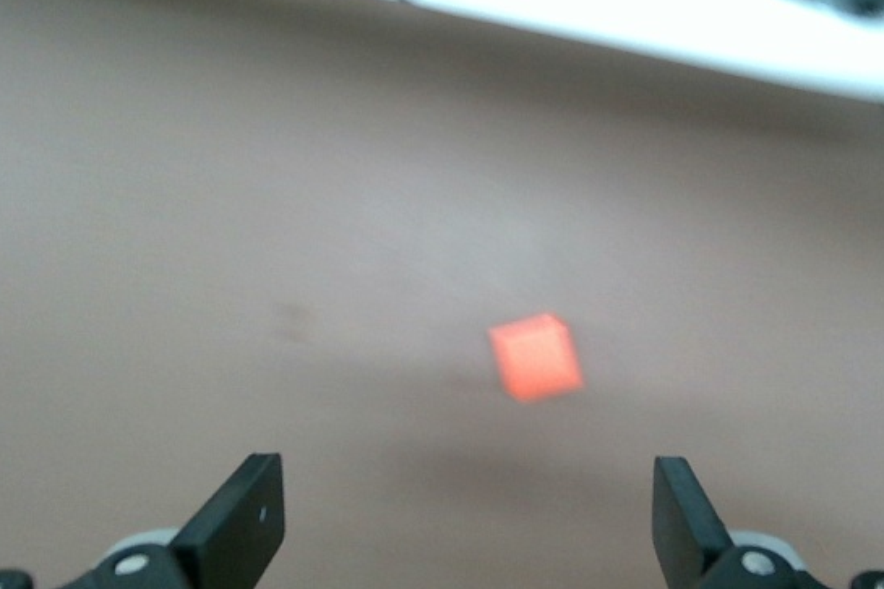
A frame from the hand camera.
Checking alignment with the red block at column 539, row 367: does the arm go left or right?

Right, judging by the image.

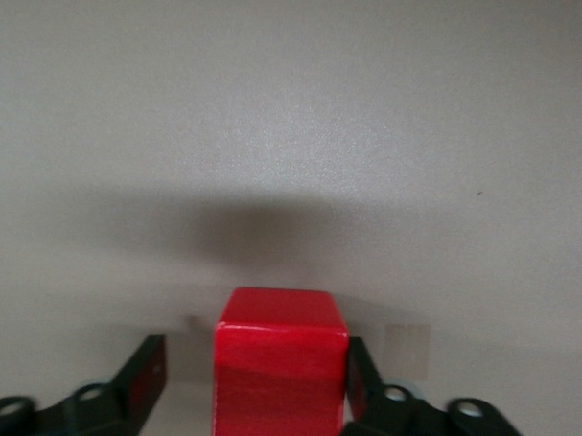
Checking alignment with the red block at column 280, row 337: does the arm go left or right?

Right, judging by the image.

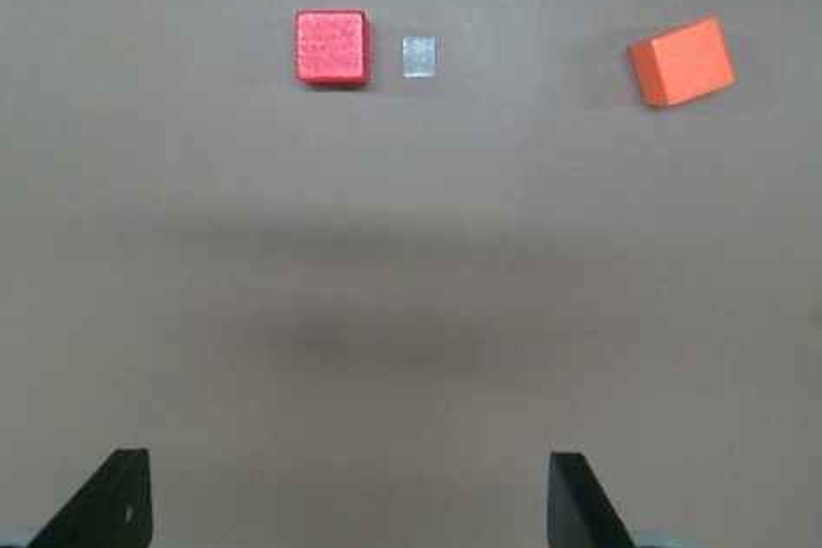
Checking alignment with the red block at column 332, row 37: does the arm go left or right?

Left, judging by the image.

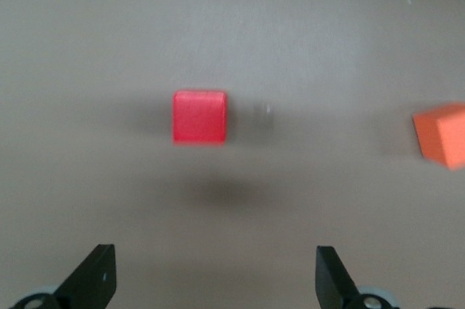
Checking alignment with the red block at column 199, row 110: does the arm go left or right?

Left, judging by the image.

